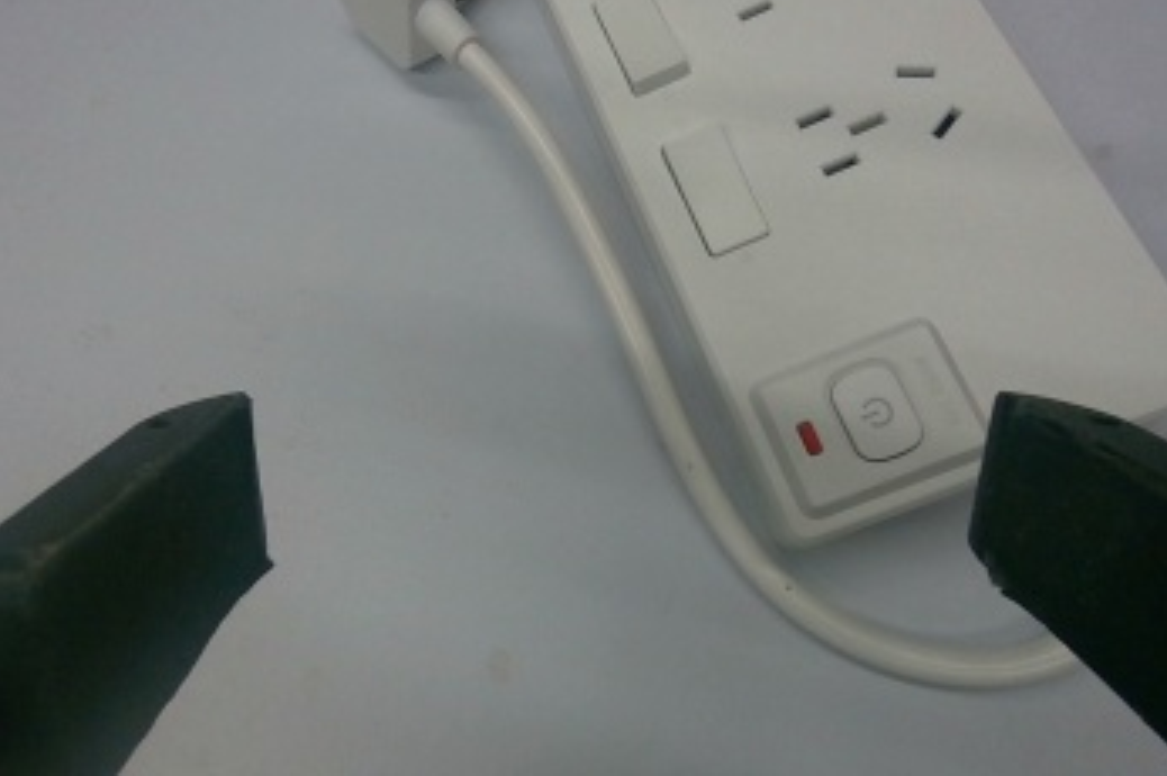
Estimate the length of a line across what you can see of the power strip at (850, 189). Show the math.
True span ≈ 8.4 cm
Endpoints: (666, 266), (1046, 108)
Span in the image = √((1046 − 666)² + (266 − 108)²) = 412 px
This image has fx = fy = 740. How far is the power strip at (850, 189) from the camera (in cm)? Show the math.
Distance = focal length × true span ÷ span in the image = 740 × 8.4 ÷ 412 = 15.1 cm
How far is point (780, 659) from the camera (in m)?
0.158
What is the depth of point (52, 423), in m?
0.213
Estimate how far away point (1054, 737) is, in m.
0.144
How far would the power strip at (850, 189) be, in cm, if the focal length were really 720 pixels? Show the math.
Distance = focal length × true span ÷ span in the image = 720 × 8.4 ÷ 412 = 14.7 cm
